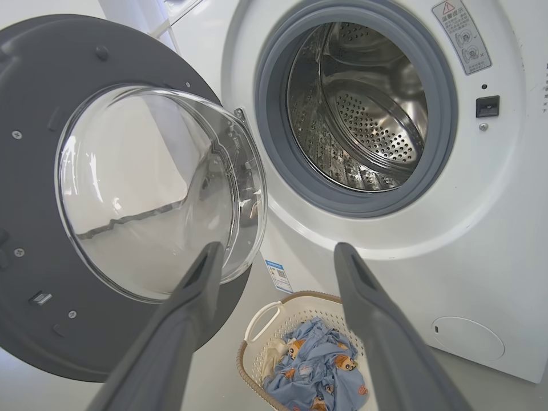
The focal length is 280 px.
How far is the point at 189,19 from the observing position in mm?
456

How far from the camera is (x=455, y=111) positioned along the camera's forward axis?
31.2 cm

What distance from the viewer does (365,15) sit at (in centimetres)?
31.3

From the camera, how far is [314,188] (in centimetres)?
52.4

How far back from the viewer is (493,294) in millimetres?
374

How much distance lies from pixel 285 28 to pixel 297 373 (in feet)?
1.781

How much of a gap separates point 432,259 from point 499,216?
11.3cm

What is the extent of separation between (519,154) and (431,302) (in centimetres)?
26.5

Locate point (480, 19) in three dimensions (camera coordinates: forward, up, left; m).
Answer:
(0.257, 0.175, -0.194)

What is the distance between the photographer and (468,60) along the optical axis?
0.280m

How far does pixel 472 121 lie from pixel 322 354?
0.423 meters

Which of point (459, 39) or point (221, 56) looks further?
point (221, 56)

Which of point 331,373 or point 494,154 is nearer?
point 494,154

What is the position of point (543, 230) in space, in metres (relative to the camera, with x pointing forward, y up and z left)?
(0.299, -0.027, -0.290)

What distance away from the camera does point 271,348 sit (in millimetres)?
535

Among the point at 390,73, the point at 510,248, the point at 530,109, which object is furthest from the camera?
the point at 390,73

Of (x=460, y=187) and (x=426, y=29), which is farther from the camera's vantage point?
(x=460, y=187)

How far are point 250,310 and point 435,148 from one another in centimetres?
60.0

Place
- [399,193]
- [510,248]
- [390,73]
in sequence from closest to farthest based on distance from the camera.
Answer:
[510,248] < [399,193] < [390,73]

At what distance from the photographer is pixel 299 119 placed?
22.66 inches

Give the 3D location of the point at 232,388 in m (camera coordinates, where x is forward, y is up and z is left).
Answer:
(0.564, -0.372, 0.087)

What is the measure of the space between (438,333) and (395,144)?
0.427 metres

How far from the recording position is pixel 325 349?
0.497 metres
